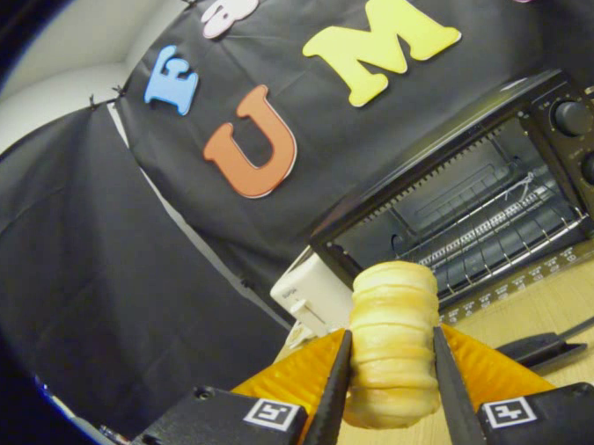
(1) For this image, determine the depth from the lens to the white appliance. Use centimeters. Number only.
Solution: 38.4
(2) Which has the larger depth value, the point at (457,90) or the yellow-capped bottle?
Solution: No yellow-capped bottle in this image.
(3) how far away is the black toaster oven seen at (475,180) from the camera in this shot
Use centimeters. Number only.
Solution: 39.0
